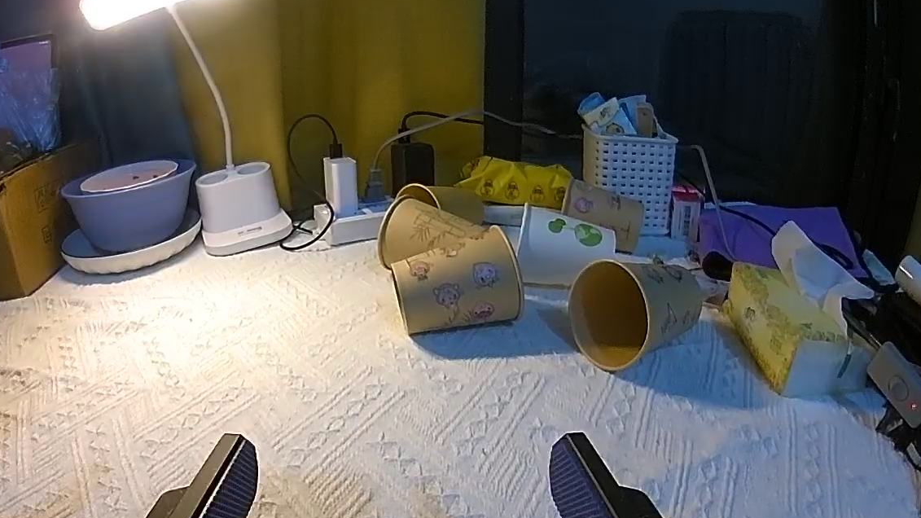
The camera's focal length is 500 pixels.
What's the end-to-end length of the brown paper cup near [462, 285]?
Roughly 8.4 centimeters.

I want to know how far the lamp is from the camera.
Its depth is about 53.5 centimeters.

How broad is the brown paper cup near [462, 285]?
Just about 5.8 centimeters.

